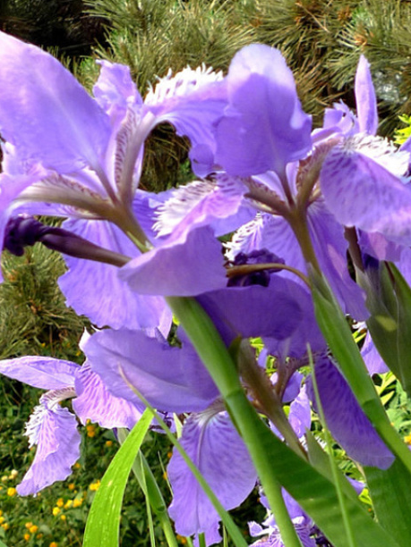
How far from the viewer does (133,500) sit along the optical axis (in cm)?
244

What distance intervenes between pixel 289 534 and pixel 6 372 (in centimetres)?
26

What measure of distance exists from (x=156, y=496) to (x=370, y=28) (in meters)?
2.26

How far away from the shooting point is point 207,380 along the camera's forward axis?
274 millimetres

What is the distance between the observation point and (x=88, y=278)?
0.32 meters

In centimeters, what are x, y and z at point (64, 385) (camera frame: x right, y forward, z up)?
(-9, 45, -7)

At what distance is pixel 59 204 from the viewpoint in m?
0.28

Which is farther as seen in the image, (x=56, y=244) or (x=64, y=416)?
(x=64, y=416)

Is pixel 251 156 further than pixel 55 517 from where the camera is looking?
No

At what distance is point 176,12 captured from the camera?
7.70 feet

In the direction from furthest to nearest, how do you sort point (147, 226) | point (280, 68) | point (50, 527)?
point (50, 527), point (147, 226), point (280, 68)

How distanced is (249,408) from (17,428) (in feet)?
9.52

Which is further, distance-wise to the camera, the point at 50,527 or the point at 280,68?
the point at 50,527

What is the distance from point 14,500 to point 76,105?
7.77ft

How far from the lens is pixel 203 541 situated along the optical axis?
0.33m

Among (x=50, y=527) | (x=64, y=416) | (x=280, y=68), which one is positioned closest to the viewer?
(x=280, y=68)

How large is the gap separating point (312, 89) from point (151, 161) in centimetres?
72

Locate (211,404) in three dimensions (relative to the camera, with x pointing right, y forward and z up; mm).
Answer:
(3, 303, -54)

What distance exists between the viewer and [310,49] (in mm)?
2757

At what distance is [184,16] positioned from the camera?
7.55 ft

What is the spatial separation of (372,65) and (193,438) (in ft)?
7.39

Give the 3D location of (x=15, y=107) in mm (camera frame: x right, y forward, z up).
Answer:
(-67, 261, 59)

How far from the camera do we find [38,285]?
2.42m
